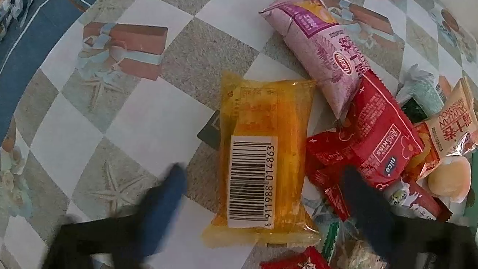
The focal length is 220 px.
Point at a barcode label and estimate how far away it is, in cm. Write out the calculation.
Pixel: (267, 158)
Opposite edges: (227, 181), (276, 183)
Size in pixels = √((276 - 227)² + (183 - 181)²) = 49 px
Actual size ≈ 2.5 cm
Distance from the camera = focal length × actual size / size in pixels = 220 × 2.5 / 49 = 11.2 cm
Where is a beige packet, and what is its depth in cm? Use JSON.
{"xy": [453, 125], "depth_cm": 12.8}
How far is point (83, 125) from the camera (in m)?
0.13
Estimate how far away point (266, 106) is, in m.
0.12
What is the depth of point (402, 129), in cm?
13.3
